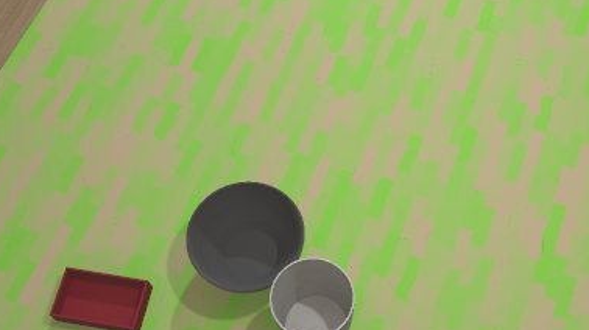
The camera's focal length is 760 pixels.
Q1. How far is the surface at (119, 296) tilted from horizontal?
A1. Roughly 0 degrees

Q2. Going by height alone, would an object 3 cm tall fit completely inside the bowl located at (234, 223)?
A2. Yes

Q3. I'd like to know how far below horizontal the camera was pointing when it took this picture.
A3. Roughly 62 degrees

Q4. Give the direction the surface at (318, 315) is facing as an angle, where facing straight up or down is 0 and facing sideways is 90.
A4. Roughly 0 degrees

